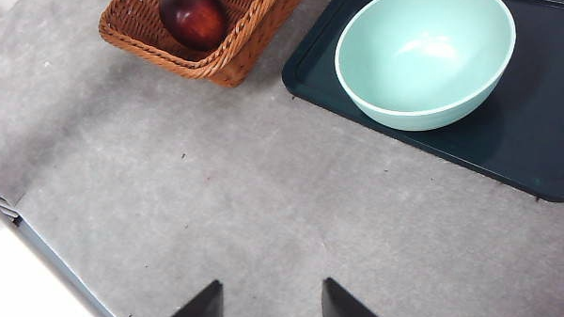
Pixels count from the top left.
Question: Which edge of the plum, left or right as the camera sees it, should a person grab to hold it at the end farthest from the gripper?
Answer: left

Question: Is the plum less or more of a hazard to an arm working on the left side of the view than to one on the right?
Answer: more

